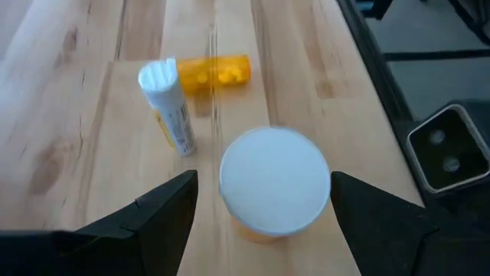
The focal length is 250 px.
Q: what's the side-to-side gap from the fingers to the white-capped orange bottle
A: 0.001 meters right
